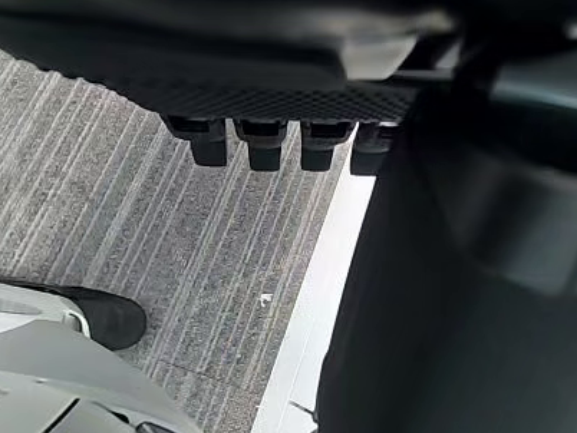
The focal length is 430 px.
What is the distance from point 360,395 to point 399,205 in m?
0.026

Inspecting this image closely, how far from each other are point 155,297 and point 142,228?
96mm

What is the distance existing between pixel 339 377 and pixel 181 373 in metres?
0.566

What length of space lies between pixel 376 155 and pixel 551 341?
7.3 centimetres

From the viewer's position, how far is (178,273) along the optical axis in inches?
23.43

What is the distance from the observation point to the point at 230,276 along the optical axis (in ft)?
2.024

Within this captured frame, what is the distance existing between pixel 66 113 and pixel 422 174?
2.078 feet

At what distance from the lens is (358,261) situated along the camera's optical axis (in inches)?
2.50

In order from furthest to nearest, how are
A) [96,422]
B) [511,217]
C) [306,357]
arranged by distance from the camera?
[306,357] → [96,422] → [511,217]

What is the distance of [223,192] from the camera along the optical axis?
635 mm

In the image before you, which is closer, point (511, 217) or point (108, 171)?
point (511, 217)

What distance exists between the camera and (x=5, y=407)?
0.111 metres

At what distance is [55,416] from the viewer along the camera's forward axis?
0.376 ft

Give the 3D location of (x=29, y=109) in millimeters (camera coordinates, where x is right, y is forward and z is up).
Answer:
(-343, 570, 141)

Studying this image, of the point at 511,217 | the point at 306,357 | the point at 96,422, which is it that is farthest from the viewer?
the point at 306,357

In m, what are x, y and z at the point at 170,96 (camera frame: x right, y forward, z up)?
(-0.019, 0.070, 0.019)

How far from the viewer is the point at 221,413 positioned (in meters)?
0.581

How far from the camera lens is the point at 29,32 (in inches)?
2.10

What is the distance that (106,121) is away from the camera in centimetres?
60.0

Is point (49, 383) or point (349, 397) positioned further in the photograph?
point (49, 383)

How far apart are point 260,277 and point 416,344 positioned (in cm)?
58.7

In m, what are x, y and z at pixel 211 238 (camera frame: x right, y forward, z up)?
(-0.111, 0.618, -0.032)
